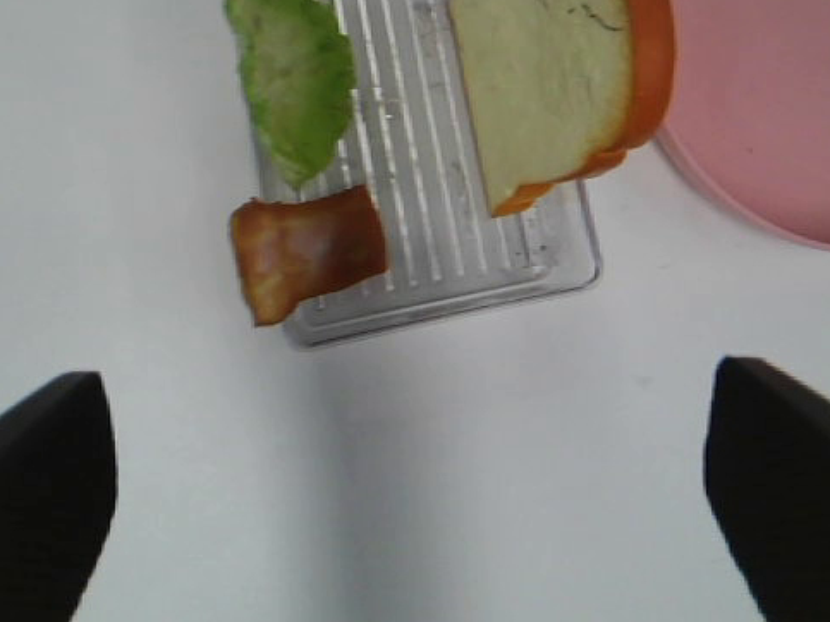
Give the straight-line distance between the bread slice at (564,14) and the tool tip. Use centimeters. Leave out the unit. 22.3
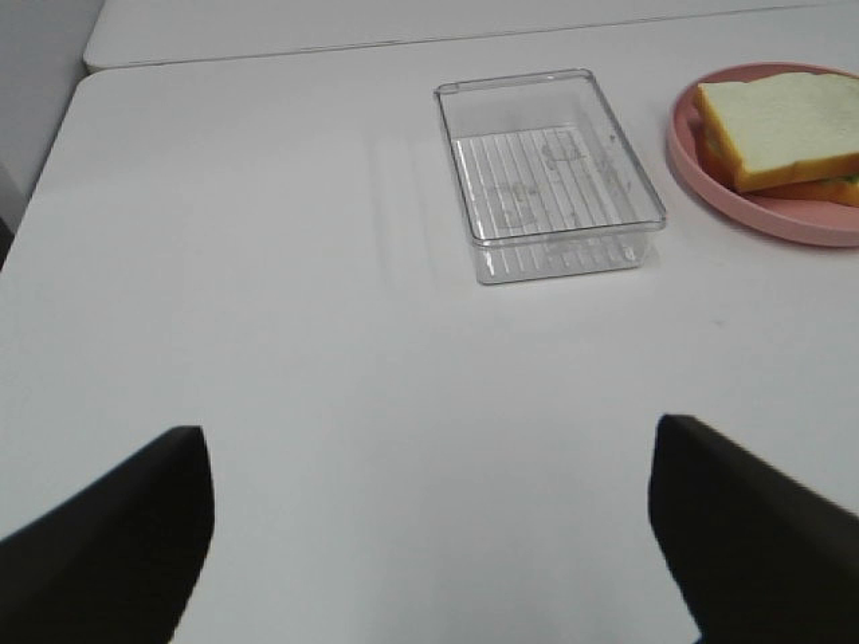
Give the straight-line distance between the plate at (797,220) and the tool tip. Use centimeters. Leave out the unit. 44.3
